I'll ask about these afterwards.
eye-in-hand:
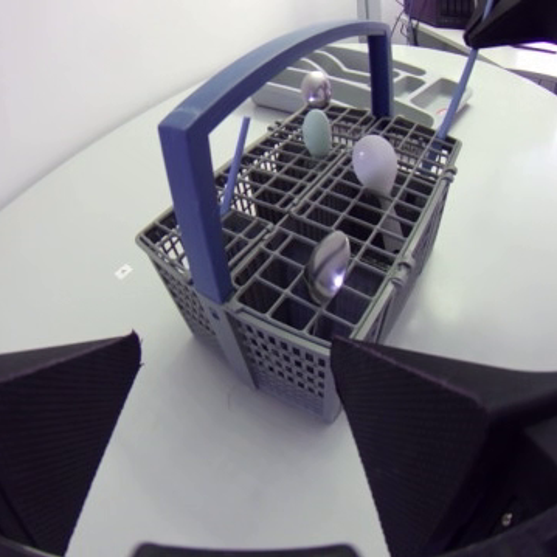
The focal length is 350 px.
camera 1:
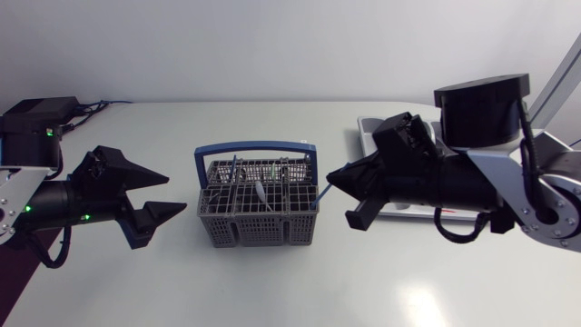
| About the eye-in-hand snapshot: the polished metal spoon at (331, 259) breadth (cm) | 1.8 |
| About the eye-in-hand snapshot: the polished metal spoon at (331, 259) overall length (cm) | 3.4 |
